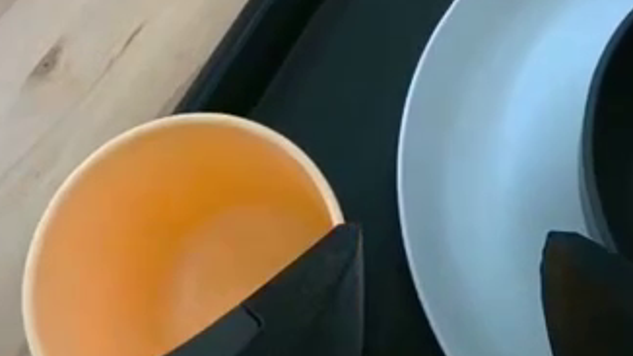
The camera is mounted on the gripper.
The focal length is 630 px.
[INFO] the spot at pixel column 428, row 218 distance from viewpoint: 0.255 meters
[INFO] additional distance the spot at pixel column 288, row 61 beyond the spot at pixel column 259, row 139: 0.112 meters
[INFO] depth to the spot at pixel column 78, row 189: 0.193 meters
